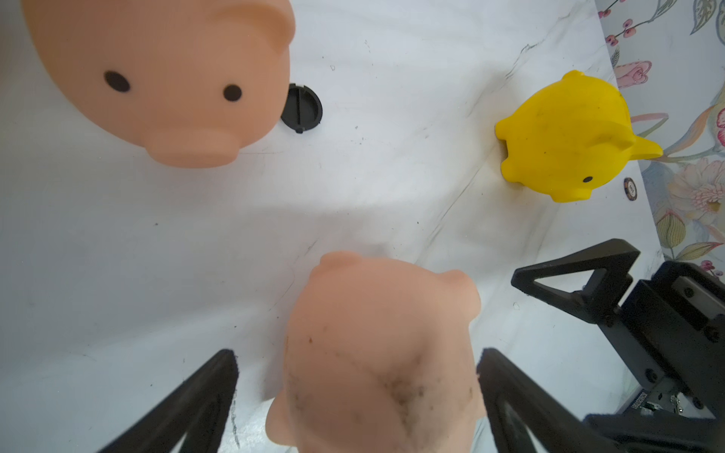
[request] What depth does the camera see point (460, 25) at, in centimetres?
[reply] about 30.7 centimetres
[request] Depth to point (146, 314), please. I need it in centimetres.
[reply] about 14.4 centimetres
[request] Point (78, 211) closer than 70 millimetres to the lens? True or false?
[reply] false
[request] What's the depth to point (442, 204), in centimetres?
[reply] about 25.3 centimetres
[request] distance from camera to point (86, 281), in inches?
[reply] about 5.3 inches
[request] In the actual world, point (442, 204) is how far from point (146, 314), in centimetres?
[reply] about 24.0 centimetres
